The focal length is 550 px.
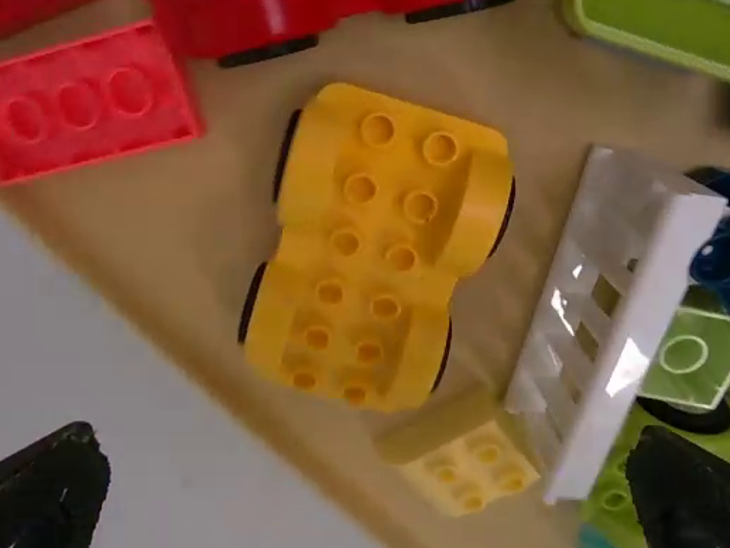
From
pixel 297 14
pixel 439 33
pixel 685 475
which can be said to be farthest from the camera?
pixel 439 33

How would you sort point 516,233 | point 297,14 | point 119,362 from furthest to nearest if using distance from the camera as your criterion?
point 119,362, point 516,233, point 297,14

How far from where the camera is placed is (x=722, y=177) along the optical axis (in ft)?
0.487

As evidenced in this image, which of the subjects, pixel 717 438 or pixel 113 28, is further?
pixel 717 438

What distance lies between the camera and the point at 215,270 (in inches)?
7.16

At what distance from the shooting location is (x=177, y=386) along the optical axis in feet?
0.686

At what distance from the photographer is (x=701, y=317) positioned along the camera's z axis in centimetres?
15.5

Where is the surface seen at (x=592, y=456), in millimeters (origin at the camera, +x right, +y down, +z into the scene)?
(64, 51, 156)

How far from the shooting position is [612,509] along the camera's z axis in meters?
0.191

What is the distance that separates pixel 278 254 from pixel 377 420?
8.7cm

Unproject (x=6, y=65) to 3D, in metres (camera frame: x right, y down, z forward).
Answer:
(-0.094, -0.055, 0.141)

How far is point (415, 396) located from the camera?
0.163 m

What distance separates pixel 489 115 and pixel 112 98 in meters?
0.102

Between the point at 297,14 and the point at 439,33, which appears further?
the point at 439,33

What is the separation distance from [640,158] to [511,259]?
1.84 inches

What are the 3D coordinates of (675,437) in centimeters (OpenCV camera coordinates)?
(4.8, 2.5, 8.5)

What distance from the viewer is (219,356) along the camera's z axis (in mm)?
198

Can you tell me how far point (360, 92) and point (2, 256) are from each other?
140 mm

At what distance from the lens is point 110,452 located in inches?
8.95

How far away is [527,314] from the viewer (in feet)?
0.602

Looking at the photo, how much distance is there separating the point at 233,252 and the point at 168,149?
0.123ft

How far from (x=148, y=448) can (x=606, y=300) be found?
0.183 meters

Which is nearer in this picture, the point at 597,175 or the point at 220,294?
the point at 597,175
